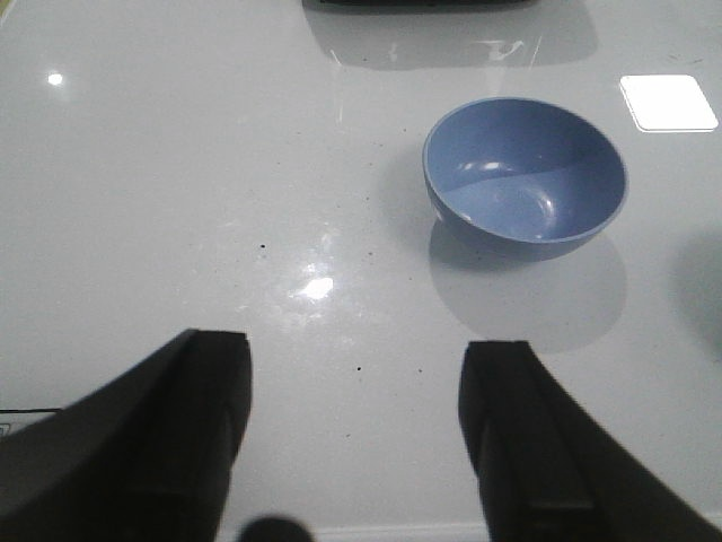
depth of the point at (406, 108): 48.8 cm
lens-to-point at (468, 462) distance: 31.3 cm
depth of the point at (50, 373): 34.3 cm
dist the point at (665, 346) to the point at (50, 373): 38.5 cm
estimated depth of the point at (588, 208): 38.5 cm
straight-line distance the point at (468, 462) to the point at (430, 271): 12.8 cm
